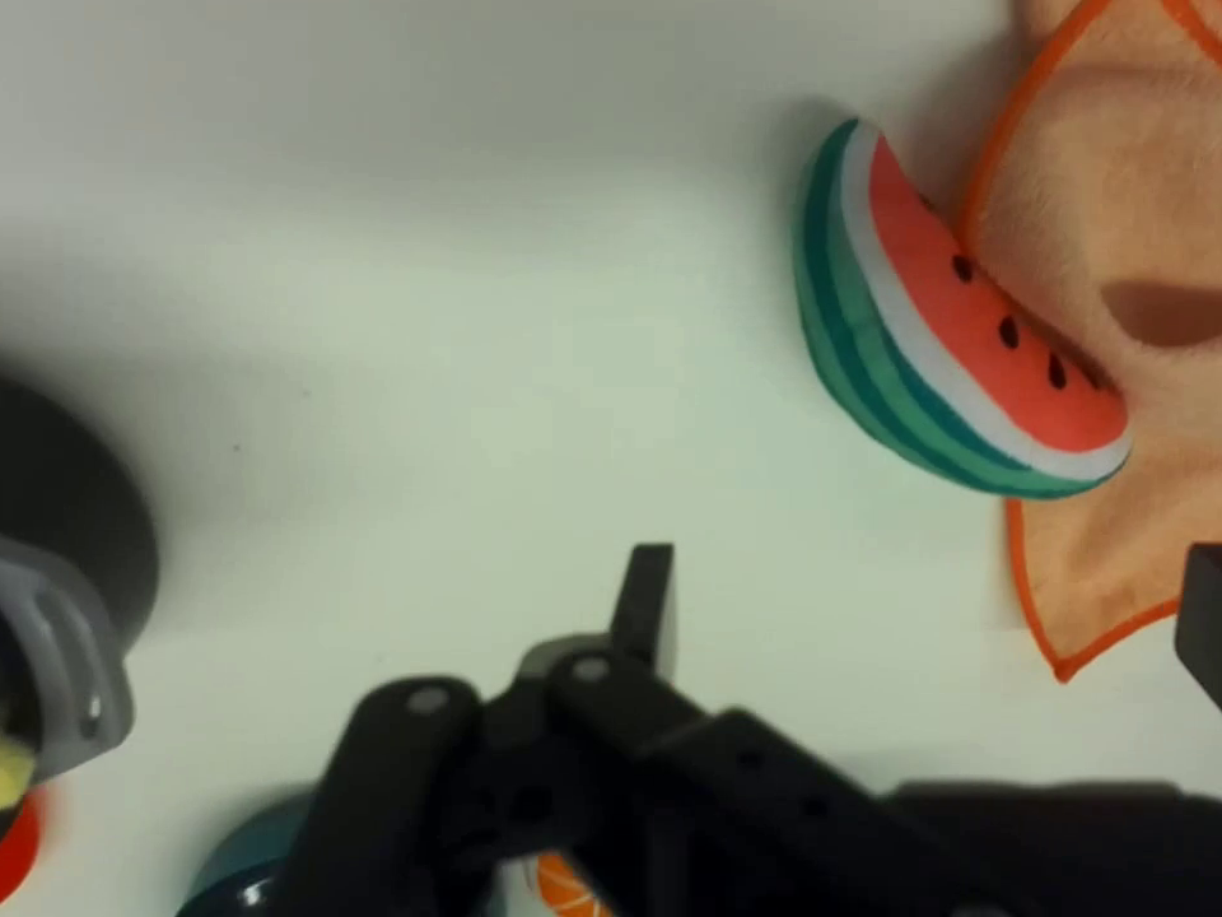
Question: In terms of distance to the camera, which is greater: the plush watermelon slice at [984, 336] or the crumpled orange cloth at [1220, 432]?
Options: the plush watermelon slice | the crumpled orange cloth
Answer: the crumpled orange cloth

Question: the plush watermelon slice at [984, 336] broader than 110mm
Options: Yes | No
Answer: No

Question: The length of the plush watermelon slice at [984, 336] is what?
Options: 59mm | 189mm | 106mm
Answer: 106mm

